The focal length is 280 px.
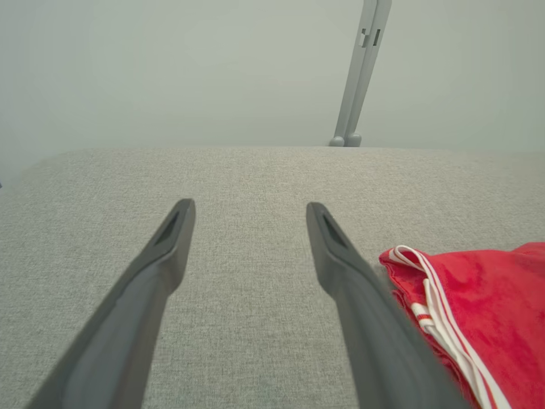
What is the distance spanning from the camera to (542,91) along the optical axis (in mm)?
795

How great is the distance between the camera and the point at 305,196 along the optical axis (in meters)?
0.317

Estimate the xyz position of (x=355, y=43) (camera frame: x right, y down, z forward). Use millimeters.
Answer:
(186, -364, 629)

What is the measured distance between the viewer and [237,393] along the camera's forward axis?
0.553ft

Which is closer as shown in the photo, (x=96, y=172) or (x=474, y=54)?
(x=96, y=172)

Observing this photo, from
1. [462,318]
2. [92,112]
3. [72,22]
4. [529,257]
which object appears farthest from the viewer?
[92,112]

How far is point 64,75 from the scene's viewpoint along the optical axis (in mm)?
552

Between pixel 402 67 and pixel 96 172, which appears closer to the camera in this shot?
pixel 96 172

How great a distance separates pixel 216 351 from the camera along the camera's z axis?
0.184 m

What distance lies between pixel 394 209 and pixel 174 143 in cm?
56.3

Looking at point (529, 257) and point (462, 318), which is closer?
point (462, 318)

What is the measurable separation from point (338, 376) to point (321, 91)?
636 millimetres

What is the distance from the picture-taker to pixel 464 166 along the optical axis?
0.424m

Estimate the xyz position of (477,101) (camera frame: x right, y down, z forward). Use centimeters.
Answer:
(55.1, -27.7, 78.2)

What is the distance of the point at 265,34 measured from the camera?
58.3 centimetres

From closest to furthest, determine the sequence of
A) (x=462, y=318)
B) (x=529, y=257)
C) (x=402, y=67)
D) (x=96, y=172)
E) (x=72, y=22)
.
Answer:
(x=462, y=318)
(x=529, y=257)
(x=96, y=172)
(x=72, y=22)
(x=402, y=67)

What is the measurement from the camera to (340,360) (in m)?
0.190

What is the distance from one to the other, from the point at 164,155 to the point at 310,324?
0.963 feet

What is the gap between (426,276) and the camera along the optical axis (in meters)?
0.216

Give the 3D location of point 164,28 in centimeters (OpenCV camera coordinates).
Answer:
(-22.2, -36.8, 53.8)

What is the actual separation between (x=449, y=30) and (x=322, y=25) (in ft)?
1.018

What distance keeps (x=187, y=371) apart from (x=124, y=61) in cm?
63.1

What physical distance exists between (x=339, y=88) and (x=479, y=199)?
447mm
